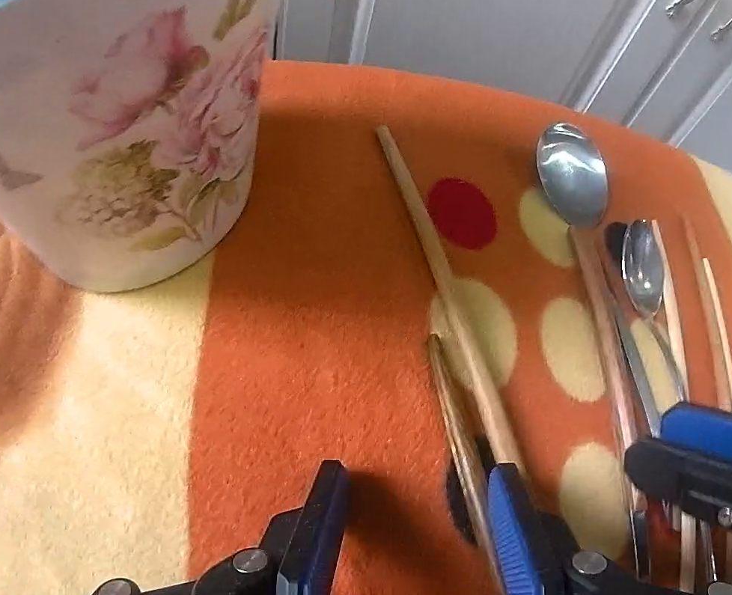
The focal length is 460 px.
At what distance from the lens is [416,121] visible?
0.668 ft

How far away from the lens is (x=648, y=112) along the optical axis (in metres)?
0.50

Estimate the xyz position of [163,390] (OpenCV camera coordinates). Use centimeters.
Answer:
(-6.3, 2.6, 13.0)

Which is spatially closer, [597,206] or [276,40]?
[597,206]

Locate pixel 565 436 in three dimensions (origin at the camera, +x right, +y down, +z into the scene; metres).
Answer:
(0.066, 0.045, 0.137)

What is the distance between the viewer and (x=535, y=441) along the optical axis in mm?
135

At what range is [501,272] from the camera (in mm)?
166

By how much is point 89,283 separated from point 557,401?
16.4 cm

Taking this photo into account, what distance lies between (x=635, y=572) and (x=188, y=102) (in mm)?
188

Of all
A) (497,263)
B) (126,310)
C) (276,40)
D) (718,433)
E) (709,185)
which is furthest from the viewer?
(276,40)

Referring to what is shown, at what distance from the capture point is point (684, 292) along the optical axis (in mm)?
178

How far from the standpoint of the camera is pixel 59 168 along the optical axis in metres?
0.08

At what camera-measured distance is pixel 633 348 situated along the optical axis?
158mm

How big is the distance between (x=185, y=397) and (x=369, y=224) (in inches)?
3.47

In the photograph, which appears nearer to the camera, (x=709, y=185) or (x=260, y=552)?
(x=260, y=552)

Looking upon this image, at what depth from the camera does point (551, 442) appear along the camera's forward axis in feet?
0.45

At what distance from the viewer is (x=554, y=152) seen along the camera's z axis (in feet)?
0.61

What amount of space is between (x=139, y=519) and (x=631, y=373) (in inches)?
6.90

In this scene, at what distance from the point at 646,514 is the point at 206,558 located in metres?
0.14

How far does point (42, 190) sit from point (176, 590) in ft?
0.30

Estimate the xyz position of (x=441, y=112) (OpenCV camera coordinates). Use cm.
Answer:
(3.4, -9.1, 21.0)

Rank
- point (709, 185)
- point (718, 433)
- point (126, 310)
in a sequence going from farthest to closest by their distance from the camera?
point (709, 185), point (126, 310), point (718, 433)

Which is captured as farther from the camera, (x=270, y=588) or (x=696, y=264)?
(x=696, y=264)
